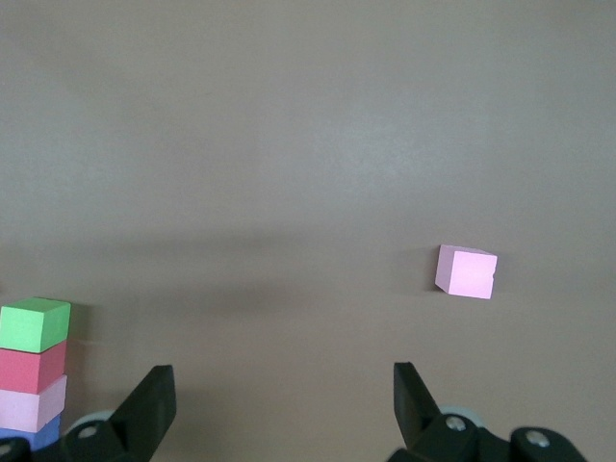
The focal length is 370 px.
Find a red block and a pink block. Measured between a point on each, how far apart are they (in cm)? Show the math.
Red block: at (26, 372), depth ≈ 51.8 cm
Pink block: at (465, 269), depth ≈ 50.6 cm
Offset in the image plane ≈ 62.7 cm
Depth offset = 51.8 − 50.6 = 1.2 cm
Straight-line distance = √(offset in the image plane² + depth offset²) = √(62.7² + 1.2²) = 62.7 cm
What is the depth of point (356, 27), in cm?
52.6
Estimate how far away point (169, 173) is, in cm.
55.2
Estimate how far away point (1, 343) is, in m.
0.509
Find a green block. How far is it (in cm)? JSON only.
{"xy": [33, 322], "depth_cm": 51.2}
